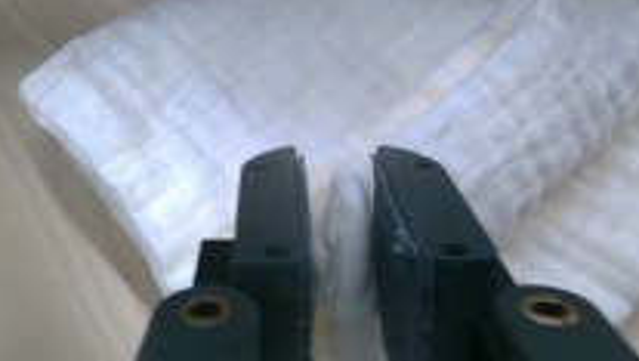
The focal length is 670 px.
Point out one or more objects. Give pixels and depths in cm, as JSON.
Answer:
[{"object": "cloth", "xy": [427, 26], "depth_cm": 15.3}]

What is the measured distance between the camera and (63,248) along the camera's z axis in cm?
15.8

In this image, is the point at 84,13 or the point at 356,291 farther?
the point at 84,13

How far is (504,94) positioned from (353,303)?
4.9 cm

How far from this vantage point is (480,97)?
0.121 m

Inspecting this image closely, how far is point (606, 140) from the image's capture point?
0.124 metres

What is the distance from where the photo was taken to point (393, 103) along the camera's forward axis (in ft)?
0.442

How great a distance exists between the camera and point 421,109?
0.422 feet

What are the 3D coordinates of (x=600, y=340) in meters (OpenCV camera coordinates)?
(0.026, 0.015, 0.065)

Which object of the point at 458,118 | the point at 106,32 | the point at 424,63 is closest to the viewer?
the point at 458,118

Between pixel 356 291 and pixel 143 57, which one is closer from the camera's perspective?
pixel 356 291

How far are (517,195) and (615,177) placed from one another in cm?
2.2

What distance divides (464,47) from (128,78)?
7.8 cm

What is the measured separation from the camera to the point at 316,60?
0.152 metres

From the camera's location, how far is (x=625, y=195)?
12.1 centimetres

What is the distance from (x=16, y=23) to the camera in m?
0.211

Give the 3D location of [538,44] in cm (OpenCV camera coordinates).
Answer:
(3.9, -2.5, 12.3)

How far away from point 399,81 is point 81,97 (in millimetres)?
74
